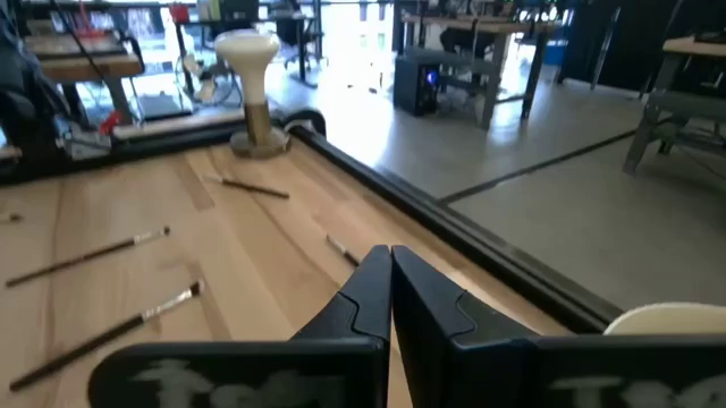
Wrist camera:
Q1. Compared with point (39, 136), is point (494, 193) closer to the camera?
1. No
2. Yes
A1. 1

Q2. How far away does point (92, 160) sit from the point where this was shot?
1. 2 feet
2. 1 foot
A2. 1

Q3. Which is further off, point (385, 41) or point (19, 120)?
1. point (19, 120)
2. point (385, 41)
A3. 2

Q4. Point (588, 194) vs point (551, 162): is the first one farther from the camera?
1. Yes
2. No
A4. 2

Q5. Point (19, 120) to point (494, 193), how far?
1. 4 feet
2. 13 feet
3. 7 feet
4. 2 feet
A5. 3

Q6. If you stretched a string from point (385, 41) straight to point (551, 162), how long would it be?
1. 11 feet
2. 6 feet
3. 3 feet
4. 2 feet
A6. 1

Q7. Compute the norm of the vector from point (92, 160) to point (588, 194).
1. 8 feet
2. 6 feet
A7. 1

